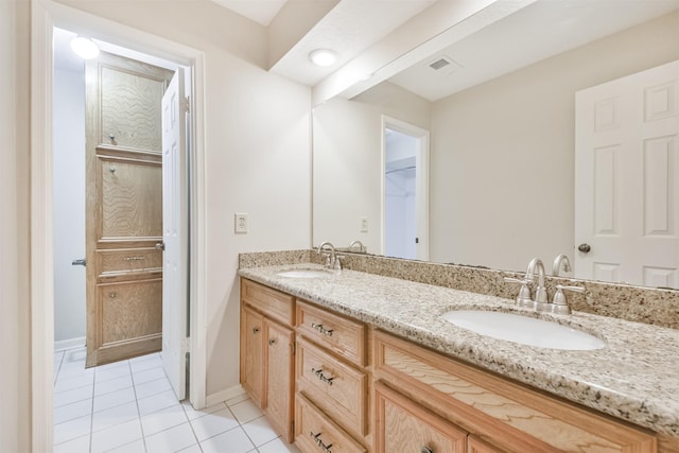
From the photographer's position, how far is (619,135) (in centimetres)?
93

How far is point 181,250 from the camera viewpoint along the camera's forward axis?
68.4 inches

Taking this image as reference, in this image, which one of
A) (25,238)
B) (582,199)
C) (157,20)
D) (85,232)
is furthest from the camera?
(85,232)

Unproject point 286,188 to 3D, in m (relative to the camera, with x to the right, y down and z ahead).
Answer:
(-0.35, -0.26, 2.04)

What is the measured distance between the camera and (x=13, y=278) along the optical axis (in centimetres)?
121

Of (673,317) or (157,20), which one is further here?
(157,20)

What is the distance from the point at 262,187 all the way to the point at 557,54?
1.56m

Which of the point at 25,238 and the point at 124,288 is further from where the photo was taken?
the point at 124,288

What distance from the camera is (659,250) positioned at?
2.85 ft

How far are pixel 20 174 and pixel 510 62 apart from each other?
2033 mm

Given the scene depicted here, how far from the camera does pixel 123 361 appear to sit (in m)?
2.32

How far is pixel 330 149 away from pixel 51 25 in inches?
57.4

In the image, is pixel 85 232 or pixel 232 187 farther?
pixel 85 232

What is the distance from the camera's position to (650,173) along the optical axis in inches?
34.1

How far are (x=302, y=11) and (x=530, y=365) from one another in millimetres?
1836

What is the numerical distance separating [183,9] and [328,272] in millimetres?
1664

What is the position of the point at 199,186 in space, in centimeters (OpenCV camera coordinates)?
(-78, -22, 168)

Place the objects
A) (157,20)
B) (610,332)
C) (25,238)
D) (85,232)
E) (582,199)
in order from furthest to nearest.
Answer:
(85,232)
(157,20)
(25,238)
(582,199)
(610,332)

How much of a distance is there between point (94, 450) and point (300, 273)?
125 cm

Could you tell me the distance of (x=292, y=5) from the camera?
1703mm

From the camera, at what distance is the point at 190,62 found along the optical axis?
169 centimetres

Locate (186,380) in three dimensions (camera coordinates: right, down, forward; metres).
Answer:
(-0.91, 0.91, 1.79)

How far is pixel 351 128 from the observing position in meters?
1.96
